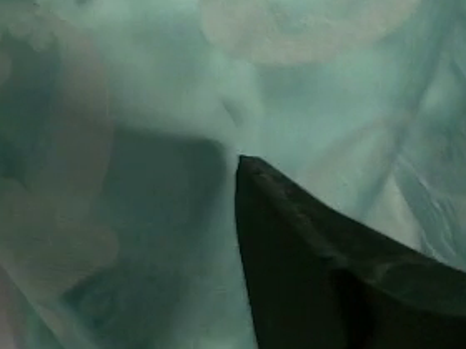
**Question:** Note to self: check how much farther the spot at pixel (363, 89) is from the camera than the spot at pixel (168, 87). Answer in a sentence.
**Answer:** Taking the spot at pixel (168, 87) as the reference, the spot at pixel (363, 89) is farther away by 2.6 centimetres.

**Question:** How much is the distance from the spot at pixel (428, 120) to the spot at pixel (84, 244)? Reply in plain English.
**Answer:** Straight-line distance, the spot at pixel (428, 120) to the spot at pixel (84, 244): 11.5 centimetres.

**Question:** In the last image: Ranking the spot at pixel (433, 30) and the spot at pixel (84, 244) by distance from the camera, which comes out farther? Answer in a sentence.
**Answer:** Of the spot at pixel (433, 30) and the spot at pixel (84, 244), the one with the larger depth is the spot at pixel (433, 30).

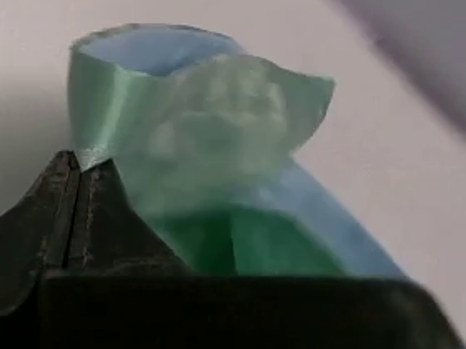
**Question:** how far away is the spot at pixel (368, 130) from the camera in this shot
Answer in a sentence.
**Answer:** The distance from the camera to the spot at pixel (368, 130) is 69.4 centimetres.

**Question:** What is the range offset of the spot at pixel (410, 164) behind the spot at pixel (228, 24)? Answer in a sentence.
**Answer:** Subtracting the depth of the spot at pixel (228, 24) from that of the spot at pixel (410, 164) gives 15.3 centimetres.

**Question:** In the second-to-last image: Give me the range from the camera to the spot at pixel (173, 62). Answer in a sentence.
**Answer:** As far as I can tell, the spot at pixel (173, 62) is 15.9 centimetres from the camera.

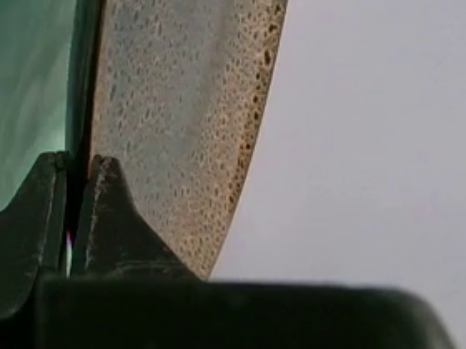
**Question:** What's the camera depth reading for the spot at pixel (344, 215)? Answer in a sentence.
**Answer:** The camera depth at the spot at pixel (344, 215) is 85.1 centimetres.

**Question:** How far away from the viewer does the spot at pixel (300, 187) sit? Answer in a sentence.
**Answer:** The z-distance from the camera to the spot at pixel (300, 187) is 85.1 centimetres.

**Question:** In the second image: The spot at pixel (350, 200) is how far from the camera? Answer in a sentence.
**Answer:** Relative to the camera, the spot at pixel (350, 200) sits at a depth of 67.1 centimetres.

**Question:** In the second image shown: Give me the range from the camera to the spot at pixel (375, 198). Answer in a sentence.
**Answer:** Along the camera's viewing axis, the spot at pixel (375, 198) is 69.4 centimetres out.

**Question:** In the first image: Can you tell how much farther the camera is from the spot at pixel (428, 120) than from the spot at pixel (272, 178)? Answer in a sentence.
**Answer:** From the camera, the spot at pixel (428, 120) is more distant than the spot at pixel (272, 178) by 8.7 centimetres.

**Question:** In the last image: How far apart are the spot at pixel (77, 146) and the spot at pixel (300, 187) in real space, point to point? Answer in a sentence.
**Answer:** The spot at pixel (77, 146) and the spot at pixel (300, 187) are 72.9 centimetres apart.

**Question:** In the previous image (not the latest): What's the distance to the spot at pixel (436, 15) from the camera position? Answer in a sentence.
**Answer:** The camera is separated from the spot at pixel (436, 15) by 60.7 centimetres.

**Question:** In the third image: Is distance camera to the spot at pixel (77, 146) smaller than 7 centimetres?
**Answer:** no

